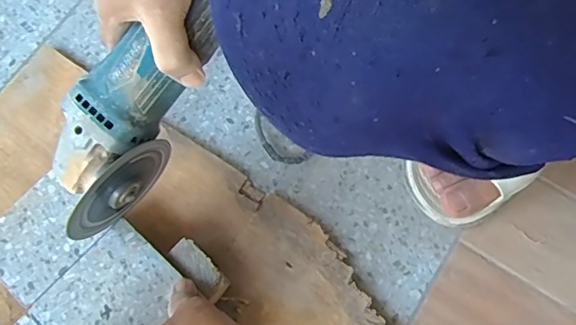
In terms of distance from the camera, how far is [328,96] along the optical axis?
5.94 inches

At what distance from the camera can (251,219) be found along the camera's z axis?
1.616 ft

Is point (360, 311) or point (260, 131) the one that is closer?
point (360, 311)

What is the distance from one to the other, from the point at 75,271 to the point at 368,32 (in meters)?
0.391

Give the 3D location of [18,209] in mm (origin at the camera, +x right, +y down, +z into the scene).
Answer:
(-245, 43, 452)

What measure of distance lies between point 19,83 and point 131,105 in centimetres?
24.3

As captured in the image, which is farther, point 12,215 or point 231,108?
point 231,108

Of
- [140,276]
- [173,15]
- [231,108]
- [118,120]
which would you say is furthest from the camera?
[231,108]

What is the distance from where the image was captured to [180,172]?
19.89 inches

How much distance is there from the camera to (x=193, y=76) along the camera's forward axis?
0.378 m

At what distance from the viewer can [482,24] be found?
12.9cm

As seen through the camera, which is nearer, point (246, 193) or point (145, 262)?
point (145, 262)

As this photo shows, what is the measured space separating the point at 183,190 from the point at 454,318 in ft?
0.950

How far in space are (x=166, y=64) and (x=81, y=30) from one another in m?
0.280

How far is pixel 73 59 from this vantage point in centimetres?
56.0

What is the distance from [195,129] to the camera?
0.534 metres

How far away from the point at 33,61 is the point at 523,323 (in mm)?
572

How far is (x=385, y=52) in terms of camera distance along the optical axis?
0.133 m

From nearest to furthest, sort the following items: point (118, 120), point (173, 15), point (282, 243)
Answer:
1. point (173, 15)
2. point (118, 120)
3. point (282, 243)

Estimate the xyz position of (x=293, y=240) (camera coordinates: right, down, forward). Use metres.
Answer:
(0.005, 0.075, 0.478)

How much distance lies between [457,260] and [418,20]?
1.330 feet

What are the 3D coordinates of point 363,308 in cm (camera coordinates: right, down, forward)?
(6.8, 13.3, 45.3)

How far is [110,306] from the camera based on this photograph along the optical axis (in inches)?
16.82
